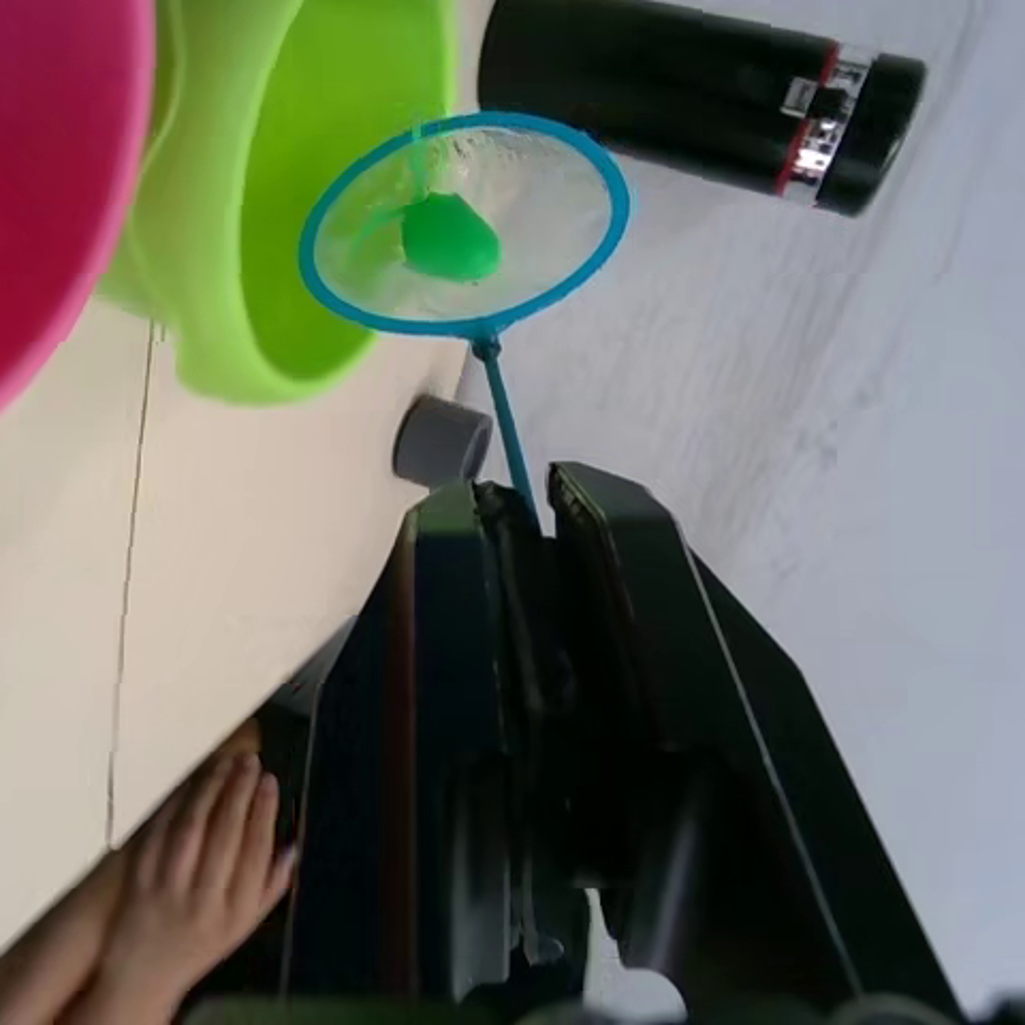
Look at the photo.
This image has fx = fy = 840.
- Is the breadth of the green toy fish at (449, 238) smaller than 0.01 meters?
- no
- Looking at this photo, what's the depth of the green toy fish at (449, 238)? Answer in m.
- 0.191 meters
